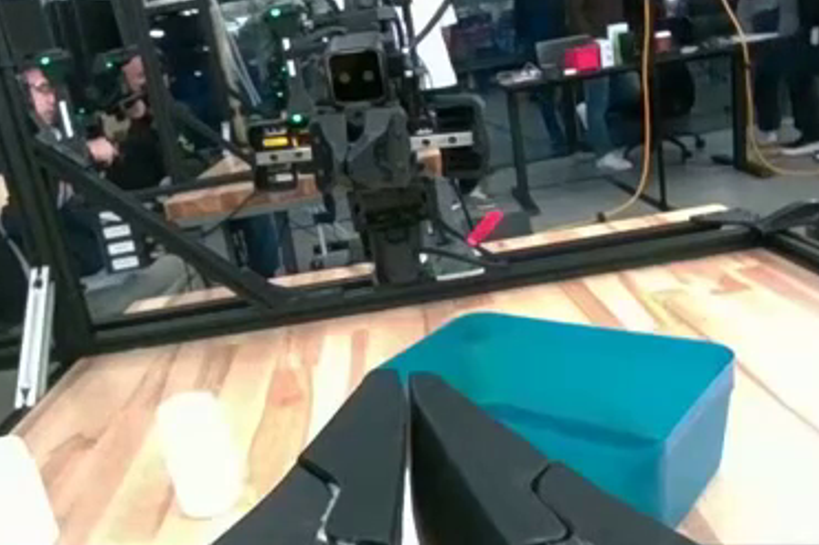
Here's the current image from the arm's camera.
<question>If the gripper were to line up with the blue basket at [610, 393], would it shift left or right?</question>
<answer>right</answer>
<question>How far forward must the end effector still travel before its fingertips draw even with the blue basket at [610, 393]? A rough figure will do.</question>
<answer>about 308 mm</answer>
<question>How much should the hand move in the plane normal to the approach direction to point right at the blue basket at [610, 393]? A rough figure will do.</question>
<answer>right: 154 mm, then down: 168 mm</answer>
